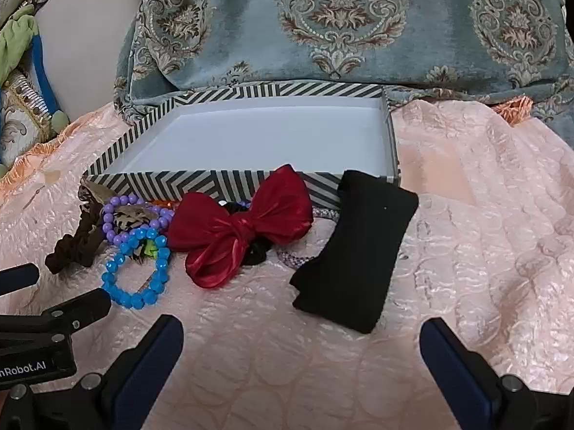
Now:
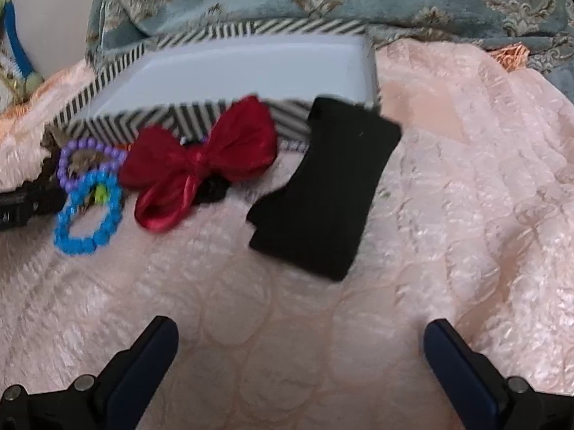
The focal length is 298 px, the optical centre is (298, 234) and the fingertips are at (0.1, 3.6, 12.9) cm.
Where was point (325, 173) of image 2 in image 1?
[354, 243]
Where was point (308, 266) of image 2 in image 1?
[341, 321]
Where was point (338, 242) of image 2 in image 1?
[366, 301]
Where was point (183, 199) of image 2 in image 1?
[232, 261]
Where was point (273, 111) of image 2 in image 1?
[307, 182]
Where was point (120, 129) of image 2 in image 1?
[160, 186]
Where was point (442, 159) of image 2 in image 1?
[452, 223]
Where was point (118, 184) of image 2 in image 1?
[167, 244]
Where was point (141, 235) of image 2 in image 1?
[190, 290]
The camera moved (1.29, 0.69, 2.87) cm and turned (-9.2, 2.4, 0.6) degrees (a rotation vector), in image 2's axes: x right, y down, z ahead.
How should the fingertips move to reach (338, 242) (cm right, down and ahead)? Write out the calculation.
Match in image 1: (366, 301)
Lens distortion: too large to triangulate
Depth by eye: about 12.7 cm
Right of the camera = (x - centre x) * depth / focal length = (338 - 298) * 12.7 / 298 = 1.7 cm
Down from the camera = (y - centre y) * depth / focal length = (242 - 234) * 12.7 / 298 = 0.3 cm
Offset = (right, down, depth) - fingertips = (1.7, 0.3, 12.7) - (0.1, 3.6, 12.9) = (1.6, -3.3, -0.2) cm
Is that point where the fingertips would close? no
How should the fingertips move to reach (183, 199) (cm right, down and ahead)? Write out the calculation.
Match in image 1: (232, 261)
Lens distortion: too large to triangulate
Depth by eye: about 15.5 cm
Right of the camera: about -6.4 cm
Down from the camera: about -1.9 cm
Offset = (right, down, depth) - fingertips = (-6.4, -1.9, 15.5) - (0.1, 3.6, 12.9) = (-6.5, -5.5, 2.6) cm
Is that point where the fingertips would close? no
